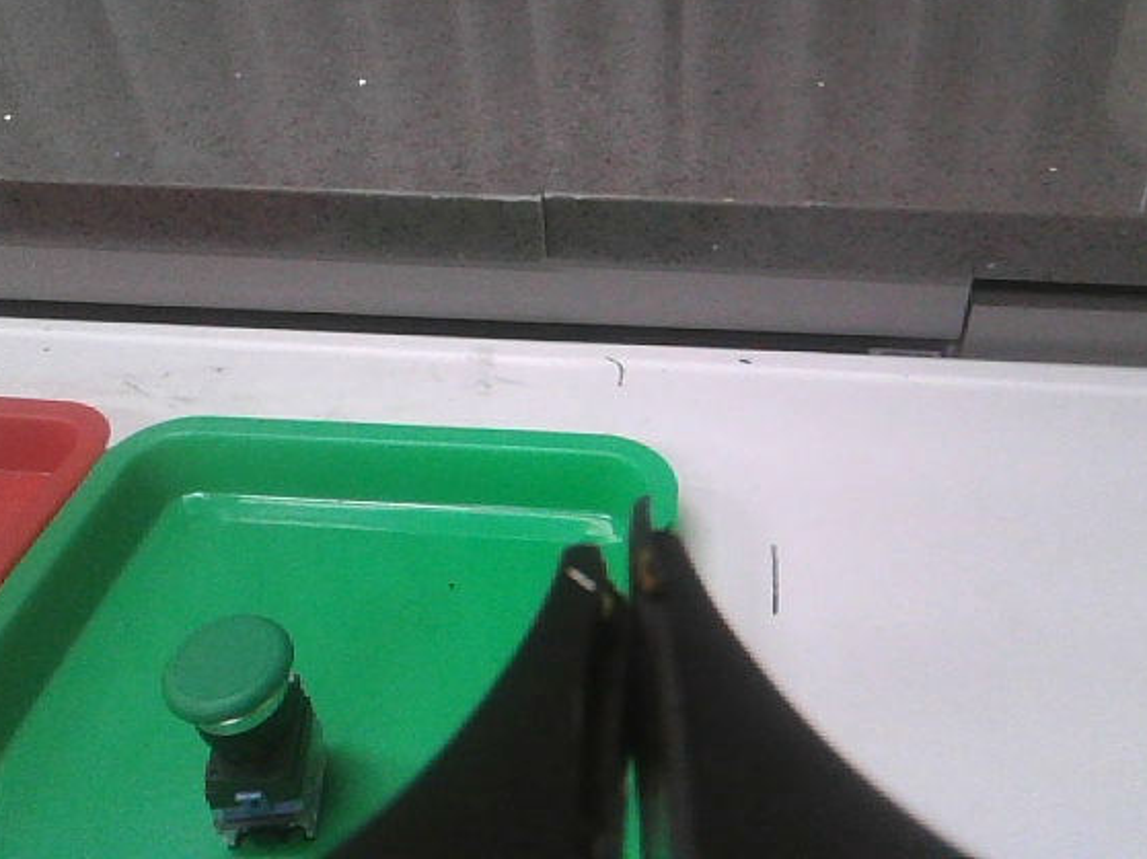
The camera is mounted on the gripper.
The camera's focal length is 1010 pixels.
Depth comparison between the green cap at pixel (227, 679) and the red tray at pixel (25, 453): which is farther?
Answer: The red tray.
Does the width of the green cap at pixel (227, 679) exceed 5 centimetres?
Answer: No.
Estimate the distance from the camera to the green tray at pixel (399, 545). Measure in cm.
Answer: 44.8 centimetres.
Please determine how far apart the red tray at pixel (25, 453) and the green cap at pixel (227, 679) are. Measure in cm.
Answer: 25.6 centimetres.
